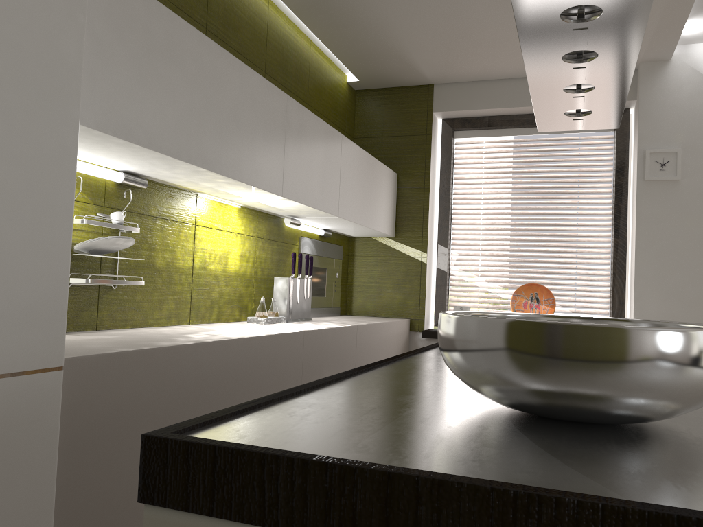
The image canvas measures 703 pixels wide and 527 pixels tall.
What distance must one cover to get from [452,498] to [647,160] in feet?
11.8

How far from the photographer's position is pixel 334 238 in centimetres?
399

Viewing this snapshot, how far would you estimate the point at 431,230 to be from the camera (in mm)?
4153

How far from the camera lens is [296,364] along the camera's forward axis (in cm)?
239

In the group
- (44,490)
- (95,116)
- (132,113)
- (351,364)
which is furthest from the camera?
(351,364)

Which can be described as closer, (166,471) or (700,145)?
(166,471)

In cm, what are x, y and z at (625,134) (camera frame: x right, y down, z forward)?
(172, -81, 382)

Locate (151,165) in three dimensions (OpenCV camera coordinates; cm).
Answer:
(-65, -32, 197)

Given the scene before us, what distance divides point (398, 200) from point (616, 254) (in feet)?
4.69

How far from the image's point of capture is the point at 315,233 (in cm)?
364

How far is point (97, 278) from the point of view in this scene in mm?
2009

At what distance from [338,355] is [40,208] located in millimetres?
1780

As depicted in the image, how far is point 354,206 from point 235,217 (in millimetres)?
779

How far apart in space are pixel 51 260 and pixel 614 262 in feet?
11.2

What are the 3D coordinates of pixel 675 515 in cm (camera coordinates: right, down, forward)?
(19, 15, 35)

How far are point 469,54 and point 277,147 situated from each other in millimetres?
1657

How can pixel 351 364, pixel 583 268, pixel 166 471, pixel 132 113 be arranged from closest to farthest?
1. pixel 166 471
2. pixel 132 113
3. pixel 351 364
4. pixel 583 268

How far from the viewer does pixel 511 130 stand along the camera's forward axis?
4.08m

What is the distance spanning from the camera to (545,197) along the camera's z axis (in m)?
4.00

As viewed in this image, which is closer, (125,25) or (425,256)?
(125,25)

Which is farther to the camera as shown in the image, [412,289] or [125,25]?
[412,289]

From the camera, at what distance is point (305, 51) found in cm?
348

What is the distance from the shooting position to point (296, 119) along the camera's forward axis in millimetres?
2627
